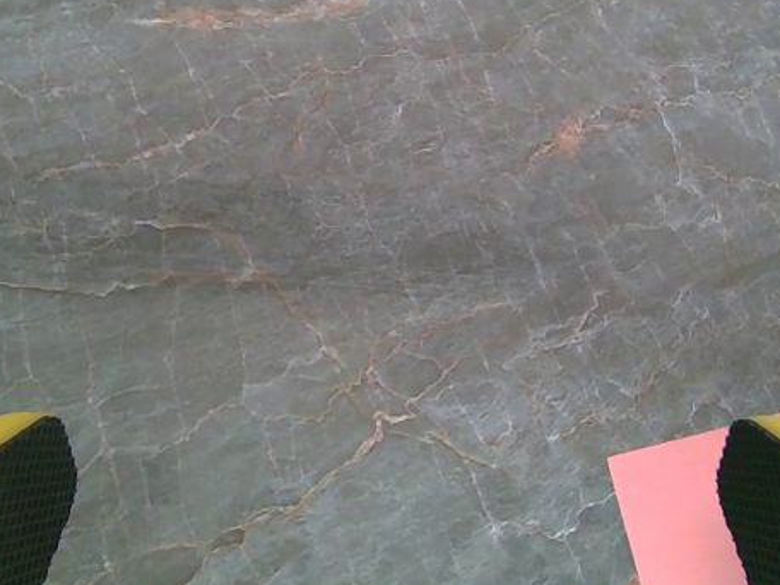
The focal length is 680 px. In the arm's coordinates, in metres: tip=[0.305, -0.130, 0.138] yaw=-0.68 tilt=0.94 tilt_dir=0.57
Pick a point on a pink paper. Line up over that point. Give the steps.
Pink paper: at (681, 544)
Going straight down, the gripper lands at: (234, 473)
Offset right in the picture ≈ 0.165 m
Offset up in the picture ≈ -0.025 m
Picture right, in the arm's axes = (cos(yaw), sin(yaw)) = (cos(-0.68), sin(-0.68)) = (0.778, -0.629)
Picture up, in the arm's axes = (-sin(yaw), cos(yaw)) = (0.629, 0.778)
Move = offset right · picture right + offset up · picture up = 0.165 · (0.778, -0.629) + (-0.025) · (0.629, 0.778) = (0.113, -0.123) m
Goal = tip + move = (0.305, -0.130) + (0.113, -0.123) = (0.418, -0.253) m
Distance to move = √(0.113² + (-0.123)²) = 0.167 m
Already lined up (within 0.02 m)? 0.167 ≥ 0.02, so no
